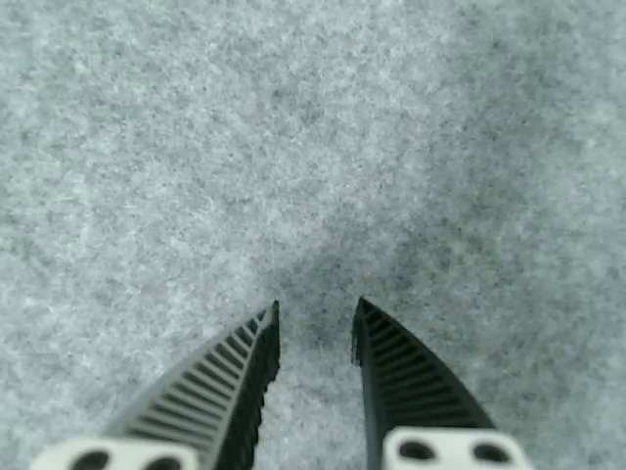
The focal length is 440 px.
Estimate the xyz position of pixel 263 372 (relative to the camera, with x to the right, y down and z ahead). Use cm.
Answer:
(-1.0, 3.4, 10.6)

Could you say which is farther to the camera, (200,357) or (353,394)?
(353,394)

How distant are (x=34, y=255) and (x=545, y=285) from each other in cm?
15.3

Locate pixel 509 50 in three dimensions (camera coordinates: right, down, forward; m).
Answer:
(0.060, -0.052, 0.130)

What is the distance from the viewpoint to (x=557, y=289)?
140 mm

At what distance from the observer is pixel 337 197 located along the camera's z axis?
132mm

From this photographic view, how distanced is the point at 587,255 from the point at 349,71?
0.305 feet

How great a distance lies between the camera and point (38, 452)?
13.5 centimetres

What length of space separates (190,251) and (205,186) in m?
0.020

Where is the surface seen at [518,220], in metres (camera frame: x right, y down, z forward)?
(0.066, -0.003, 0.137)

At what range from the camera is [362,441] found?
14.4 centimetres

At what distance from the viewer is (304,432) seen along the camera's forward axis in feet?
0.465

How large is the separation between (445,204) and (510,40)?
50 millimetres

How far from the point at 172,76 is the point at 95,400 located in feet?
0.321

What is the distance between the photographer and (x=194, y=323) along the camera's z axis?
134 mm

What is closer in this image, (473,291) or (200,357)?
(200,357)

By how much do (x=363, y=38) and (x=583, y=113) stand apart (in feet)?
0.231

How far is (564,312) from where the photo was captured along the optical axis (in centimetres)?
14.1

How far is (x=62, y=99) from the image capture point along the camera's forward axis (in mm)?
122

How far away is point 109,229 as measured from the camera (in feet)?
0.420
